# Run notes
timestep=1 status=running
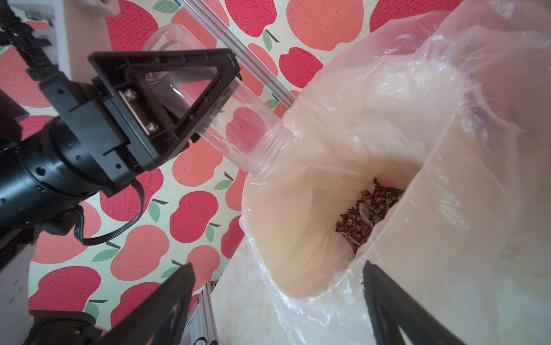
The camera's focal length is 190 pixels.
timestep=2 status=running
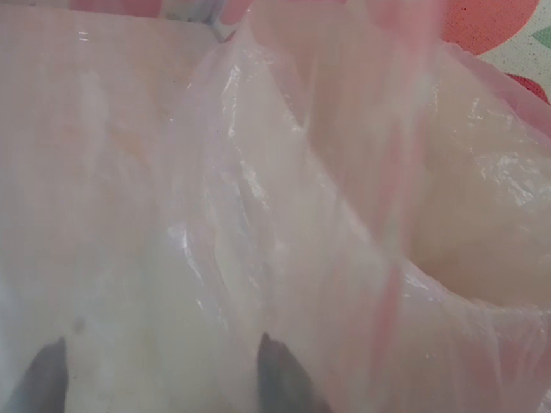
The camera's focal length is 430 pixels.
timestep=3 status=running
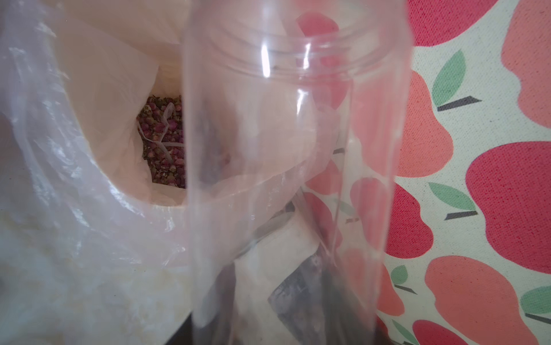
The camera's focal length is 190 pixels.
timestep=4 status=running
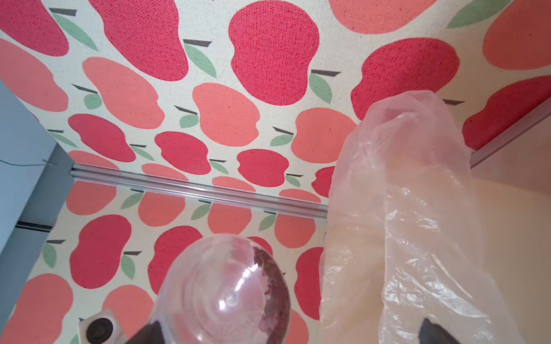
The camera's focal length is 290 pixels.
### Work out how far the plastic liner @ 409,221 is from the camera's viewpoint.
202mm

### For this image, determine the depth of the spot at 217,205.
897mm

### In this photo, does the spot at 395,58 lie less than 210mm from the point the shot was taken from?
no

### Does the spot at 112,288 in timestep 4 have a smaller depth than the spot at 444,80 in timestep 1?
no

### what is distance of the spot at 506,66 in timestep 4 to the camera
383mm

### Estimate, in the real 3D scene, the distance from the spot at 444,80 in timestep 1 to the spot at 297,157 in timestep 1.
183mm

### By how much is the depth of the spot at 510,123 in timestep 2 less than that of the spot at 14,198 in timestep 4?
1733mm

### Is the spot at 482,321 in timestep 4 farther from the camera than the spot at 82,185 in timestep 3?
yes

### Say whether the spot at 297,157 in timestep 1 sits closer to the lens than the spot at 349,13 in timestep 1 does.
yes

